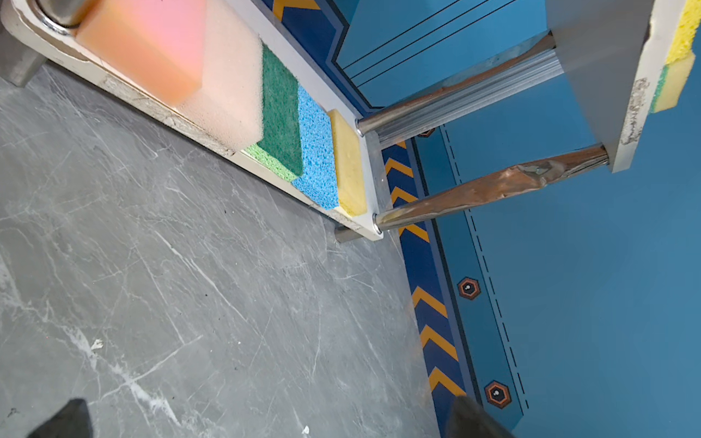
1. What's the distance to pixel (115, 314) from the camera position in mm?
approx. 224mm
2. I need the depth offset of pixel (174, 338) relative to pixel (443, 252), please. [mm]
approx. -660mm
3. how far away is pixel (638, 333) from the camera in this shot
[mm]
approx. 760mm
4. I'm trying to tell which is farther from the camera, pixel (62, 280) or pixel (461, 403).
pixel (62, 280)
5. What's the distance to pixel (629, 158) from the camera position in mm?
approx. 451mm
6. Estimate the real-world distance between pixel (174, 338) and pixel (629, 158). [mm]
approx. 479mm
